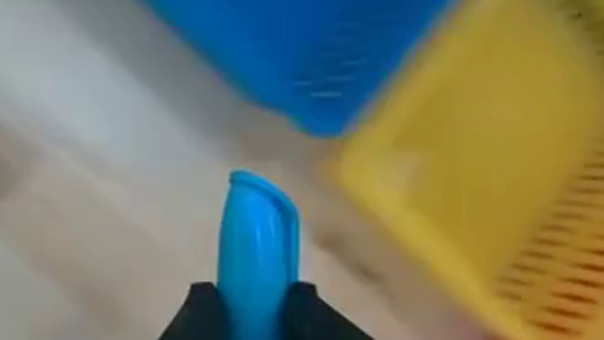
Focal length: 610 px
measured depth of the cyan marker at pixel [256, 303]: 10.0 cm
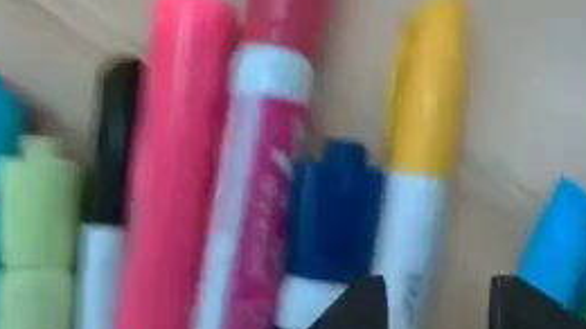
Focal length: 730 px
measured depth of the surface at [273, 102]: 14.9 cm
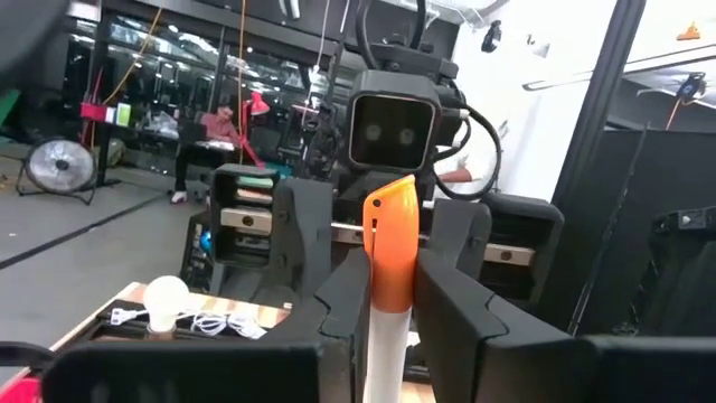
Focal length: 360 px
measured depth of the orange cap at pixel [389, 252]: 9.7 cm
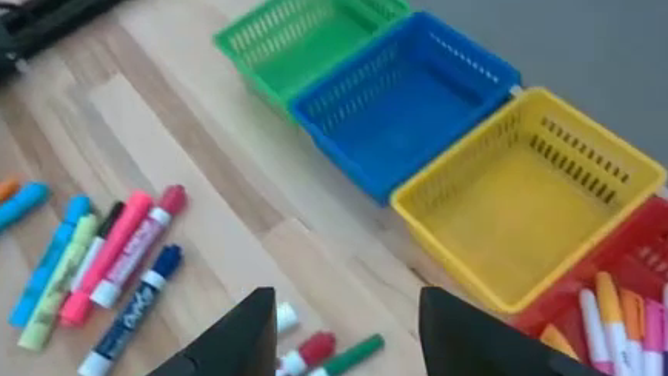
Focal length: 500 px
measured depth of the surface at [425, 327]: 10.1 cm
